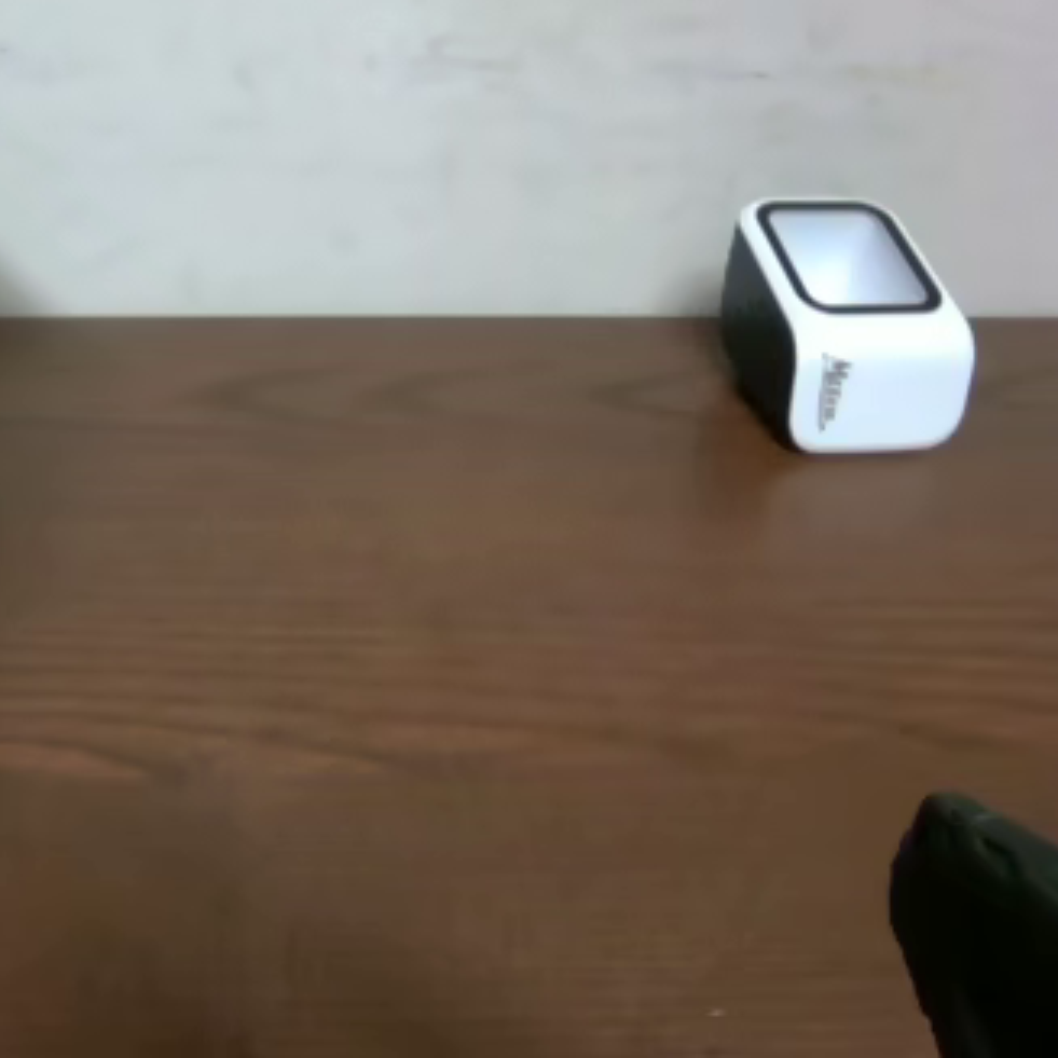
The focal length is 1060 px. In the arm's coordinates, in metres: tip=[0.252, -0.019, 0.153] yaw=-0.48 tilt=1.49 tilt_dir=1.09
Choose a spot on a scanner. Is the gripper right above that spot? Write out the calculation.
Scanner: at (849, 370)
Going straight down, the gripper lands: below the picture
Error right in the picture ~ 0.212 m
Error up in the picture ~ 0.370 m
Picture right, in the arm's axes = (cos(yaw), sin(yaw)) = (cos(-0.48), sin(-0.48)) = (0.887, -0.462)
Picture up, in the arm's axes = (-sin(yaw), cos(yaw)) = (0.462, 0.887)
Move = error right * picture right + error up * picture up = 0.212 * (0.887, -0.462) + 0.370 * (0.462, 0.887) = (0.359, 0.230) m
Goal = tip + move = (0.252, -0.019) + (0.359, 0.230) = (0.611, 0.211) m
Distance to move = sqrt(0.359**2 + 0.230**2) = 0.426 m
Lined up (within 0.02 m)? 0.426 >= 0.02, so no
